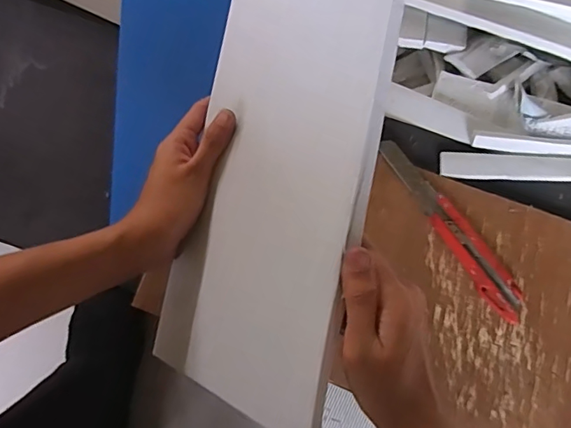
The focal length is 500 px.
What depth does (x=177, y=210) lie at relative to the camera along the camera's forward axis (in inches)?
13.46

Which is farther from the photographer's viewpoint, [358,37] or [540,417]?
[540,417]

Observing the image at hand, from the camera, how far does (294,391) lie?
0.276 meters

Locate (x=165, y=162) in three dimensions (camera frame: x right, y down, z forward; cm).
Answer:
(-8.4, -3.6, 34.9)

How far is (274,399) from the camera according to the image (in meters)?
0.284

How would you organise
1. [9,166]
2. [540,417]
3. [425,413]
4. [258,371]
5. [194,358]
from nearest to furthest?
[425,413] < [258,371] < [194,358] < [540,417] < [9,166]

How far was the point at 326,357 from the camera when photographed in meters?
0.270

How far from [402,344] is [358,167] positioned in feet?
0.311

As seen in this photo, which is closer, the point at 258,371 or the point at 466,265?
the point at 258,371

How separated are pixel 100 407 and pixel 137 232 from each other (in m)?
0.225

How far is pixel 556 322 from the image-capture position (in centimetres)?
48.4

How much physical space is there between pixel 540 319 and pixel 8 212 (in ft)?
1.762

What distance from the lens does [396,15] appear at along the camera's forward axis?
0.885ft

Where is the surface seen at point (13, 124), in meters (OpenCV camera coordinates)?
(-0.285, -0.094, 0.524)

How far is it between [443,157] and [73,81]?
1.312ft

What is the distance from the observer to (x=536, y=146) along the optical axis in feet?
1.637

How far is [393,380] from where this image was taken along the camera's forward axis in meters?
0.266

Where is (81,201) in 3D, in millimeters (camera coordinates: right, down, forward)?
(-212, -14, 525)

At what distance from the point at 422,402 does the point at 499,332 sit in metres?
0.249

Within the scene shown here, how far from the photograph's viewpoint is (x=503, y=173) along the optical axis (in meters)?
0.499

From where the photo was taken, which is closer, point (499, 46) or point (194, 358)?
point (194, 358)

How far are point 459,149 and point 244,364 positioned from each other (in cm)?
33.2

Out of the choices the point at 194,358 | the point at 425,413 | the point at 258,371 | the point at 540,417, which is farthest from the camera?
the point at 540,417
